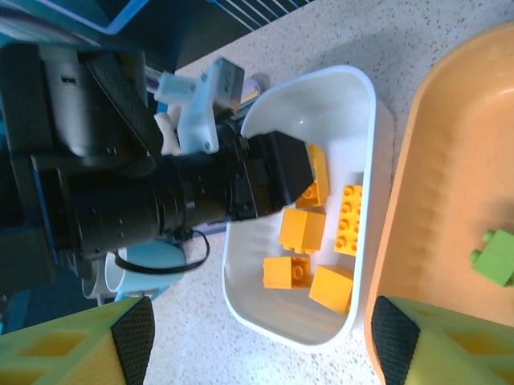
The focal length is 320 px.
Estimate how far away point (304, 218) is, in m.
0.311
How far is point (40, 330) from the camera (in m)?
0.069
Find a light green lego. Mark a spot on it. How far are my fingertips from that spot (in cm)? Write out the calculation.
Where the fingertips would meet: pixel (262, 312), depth ≈ 9.3 cm
Light green lego: pixel (493, 262), depth ≈ 19.5 cm
Forward = object depth - fingertip depth = 19.5 - 9.3 = 10.2 cm
Right of the fingertips ≈ 14.6 cm
Down from the fingertips ≈ 0.7 cm
Total distance = √(forward² + right² + down²) = √(10.2² + 14.6² + 0.7²) = 17.8 cm
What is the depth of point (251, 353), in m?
0.377
